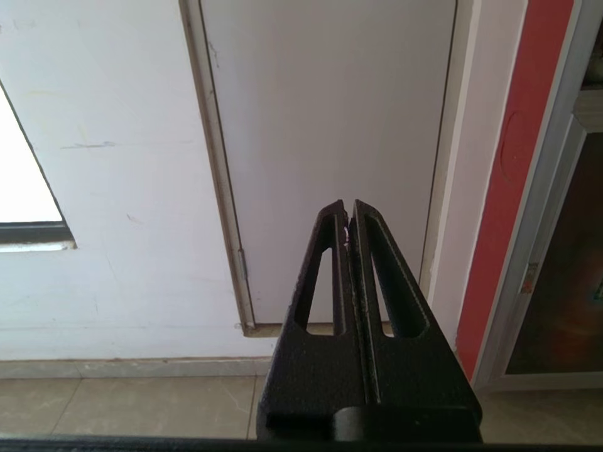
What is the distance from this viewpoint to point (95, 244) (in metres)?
1.14

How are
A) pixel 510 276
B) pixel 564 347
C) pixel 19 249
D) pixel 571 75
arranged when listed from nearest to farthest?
1. pixel 571 75
2. pixel 510 276
3. pixel 564 347
4. pixel 19 249

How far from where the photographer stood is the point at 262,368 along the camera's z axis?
1.34 meters

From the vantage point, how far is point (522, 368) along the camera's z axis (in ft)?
3.50

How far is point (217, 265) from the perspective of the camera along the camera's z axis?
3.812ft

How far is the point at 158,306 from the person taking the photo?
1.26m

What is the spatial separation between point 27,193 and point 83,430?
726 millimetres

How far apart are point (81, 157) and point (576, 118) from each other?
1.05m

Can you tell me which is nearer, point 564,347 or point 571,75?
point 571,75

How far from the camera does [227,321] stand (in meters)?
1.29

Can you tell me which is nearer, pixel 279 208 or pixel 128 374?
pixel 279 208

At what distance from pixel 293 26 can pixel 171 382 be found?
1.17 meters

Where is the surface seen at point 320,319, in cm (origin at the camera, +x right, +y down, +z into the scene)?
(5.9, 28.3, 123.6)

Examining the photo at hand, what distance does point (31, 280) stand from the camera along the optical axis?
4.080 feet

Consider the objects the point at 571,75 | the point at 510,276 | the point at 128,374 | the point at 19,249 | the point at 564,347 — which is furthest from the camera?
the point at 128,374

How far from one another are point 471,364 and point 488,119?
2.111 ft

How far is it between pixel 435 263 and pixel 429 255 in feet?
0.09

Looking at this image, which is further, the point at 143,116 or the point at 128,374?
the point at 128,374

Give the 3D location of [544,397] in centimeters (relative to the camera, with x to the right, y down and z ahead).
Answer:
(73.1, 51.5, 119.2)

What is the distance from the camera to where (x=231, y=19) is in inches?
32.71

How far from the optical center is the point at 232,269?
116.2 cm

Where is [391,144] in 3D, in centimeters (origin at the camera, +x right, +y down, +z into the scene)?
(21.3, -19.2, 95.9)

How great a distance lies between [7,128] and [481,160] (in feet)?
3.83
